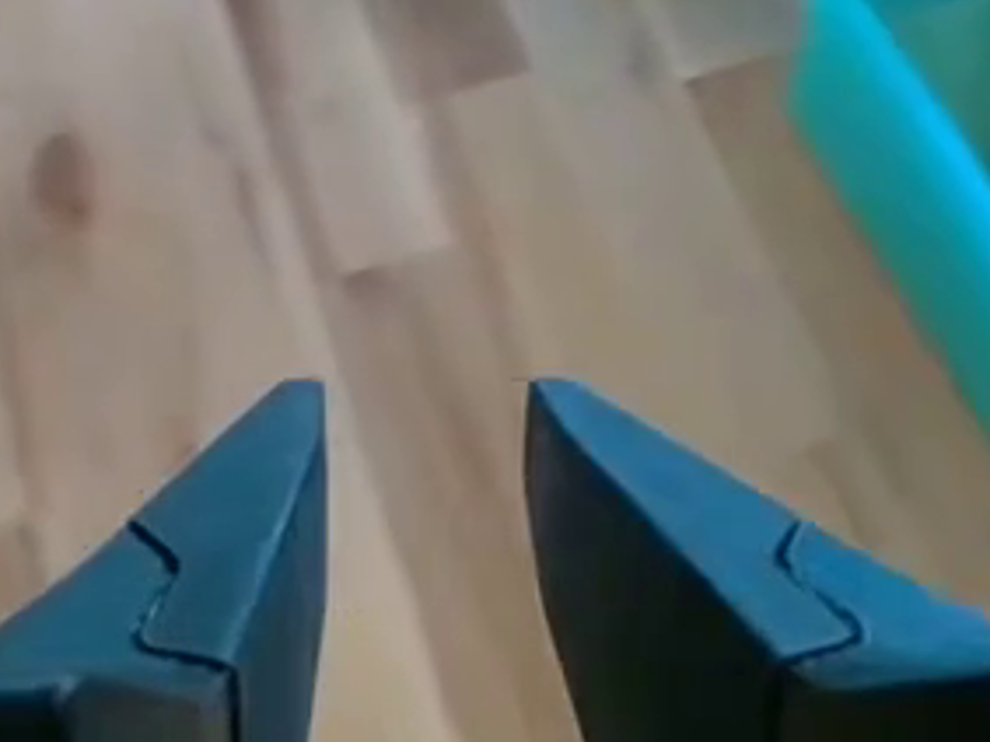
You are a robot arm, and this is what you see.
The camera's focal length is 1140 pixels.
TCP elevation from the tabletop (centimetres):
21.0
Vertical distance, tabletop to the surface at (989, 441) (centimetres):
0.0
